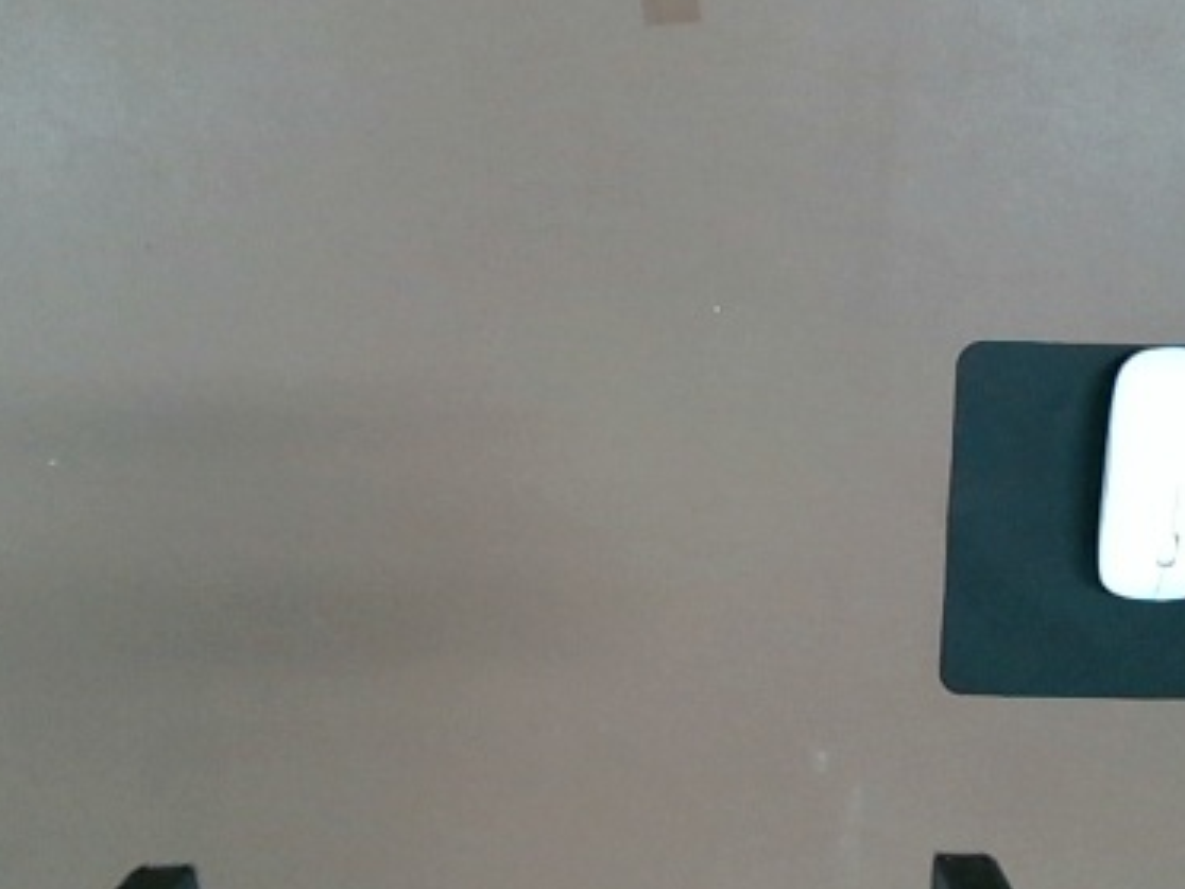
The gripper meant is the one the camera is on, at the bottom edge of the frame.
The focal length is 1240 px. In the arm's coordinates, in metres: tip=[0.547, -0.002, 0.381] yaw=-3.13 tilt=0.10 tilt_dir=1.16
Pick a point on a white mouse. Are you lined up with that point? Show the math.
White mouse: pixel (1183, 403)
Spot straight below the gripper: (661, 401)
Offset right in the image ≈ 0.225 m
Offset up in the image ≈ -0.002 m
Image right, in the arm's axes = (cos(yaw), sin(yaw)) = (cos(-3.13), sin(-3.13)) = (-1.000, -0.012)
Image up, in the arm's axes = (-sin(yaw), cos(yaw)) = (0.012, -1.000)
Move = offset right × image right + offset up × image up = 0.225 × (-1.000, -0.012) + (-0.002) × (0.012, -1.000) = (-0.225, -0.001) m
Goal = tip + move = (0.547, -0.002) + (-0.225, -0.001) = (0.322, -0.003) m
Length of the move = √((-0.225)² + (-0.001)²) = 0.225 m
Lined up (within 0.02 m)? 0.225 ≥ 0.02, so no
